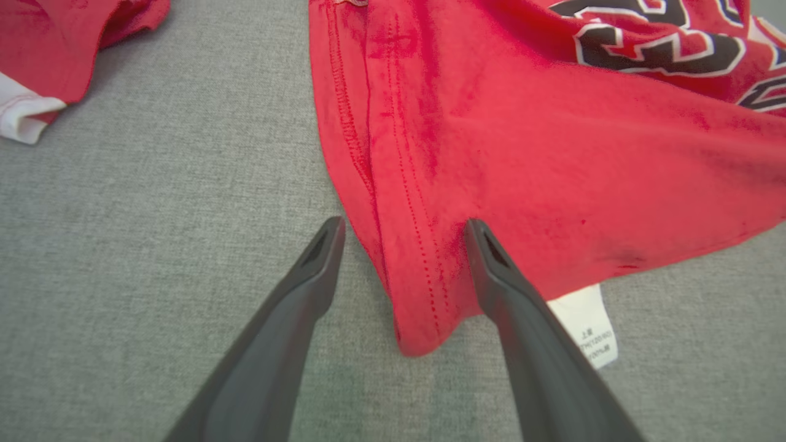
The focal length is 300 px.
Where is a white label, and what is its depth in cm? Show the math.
Pixel: (589, 331)
Opposite edges: (572, 292), (601, 367)
Apparent span = √((601 - 572)² + (367 - 292)²) = 80 px
Physical span ≈ 3.1 cm
Distance = focal length × physical span / apparent span = 300 × 3.1 / 80 = 11.6 cm
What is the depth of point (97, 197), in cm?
12.0
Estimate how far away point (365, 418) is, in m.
0.10
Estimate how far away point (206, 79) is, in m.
0.15
